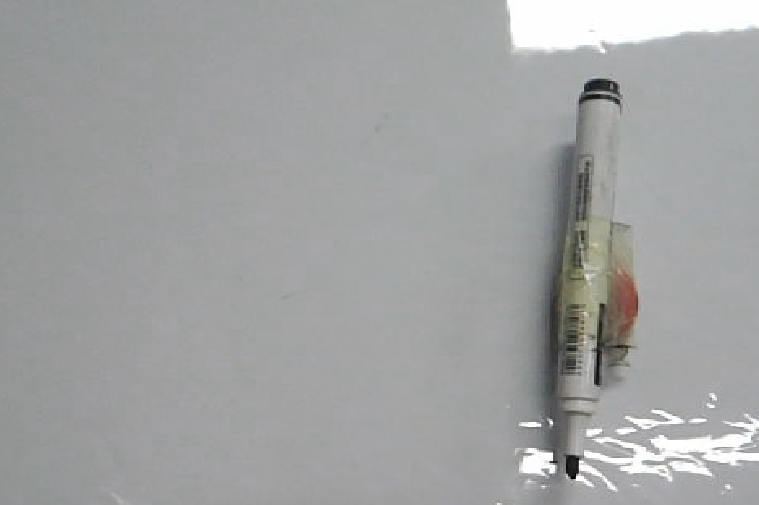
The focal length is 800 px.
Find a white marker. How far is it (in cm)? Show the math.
Location: (583, 288)
Opposite edges: (565, 469), (607, 79)
Size in pixels = sqrt((607 - 565)**2 + (469 - 79)**2) = 392 px
Real size ~ 13.7 cm
Distance = focal length * real size / size in pixels = 800 * 13.7 / 392 = 28.0 cm
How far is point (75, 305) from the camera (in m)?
0.287
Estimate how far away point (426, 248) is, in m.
0.295
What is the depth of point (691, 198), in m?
0.302
